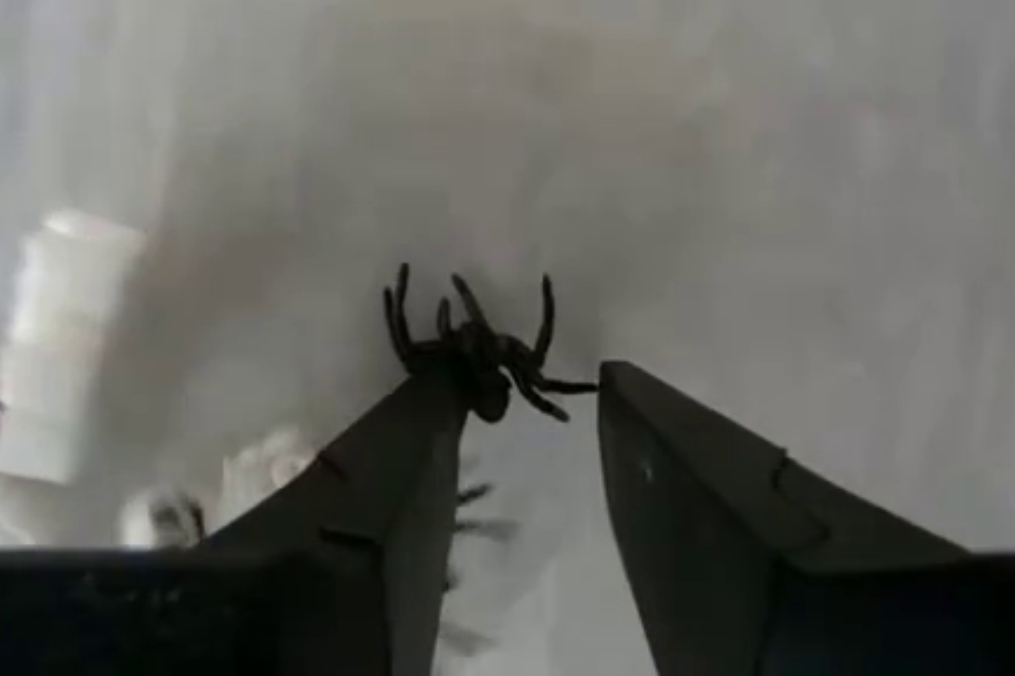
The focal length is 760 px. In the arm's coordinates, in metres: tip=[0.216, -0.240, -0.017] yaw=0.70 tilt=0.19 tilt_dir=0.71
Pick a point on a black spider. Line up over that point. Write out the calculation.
Black spider: at (473, 343)
Where the gripper would land: (525, 394)
Error right in the image ≈ -0.011 m
Error up in the image ≈ 0.016 m
Image right, in the arm's axes = (cos(yaw), sin(yaw)) = (cos(0.70), sin(0.70)) = (0.765, 0.644)
Image up, in the arm's axes = (-sin(yaw), cos(yaw)) = (-0.644, 0.765)
Move = error right × image right + error up × image up = -0.011 × (0.765, 0.644) + 0.016 × (-0.644, 0.765) = (-0.019, 0.005) m
New position = tip + move = (0.216, -0.240) + (-0.019, 0.005) = (0.197, -0.235) m
Distance to move = √((-0.019)² + 0.005²) = 0.01965 m
Lined up to begin with (within 0.02 m)? 0.01965 < 0.02, so yes
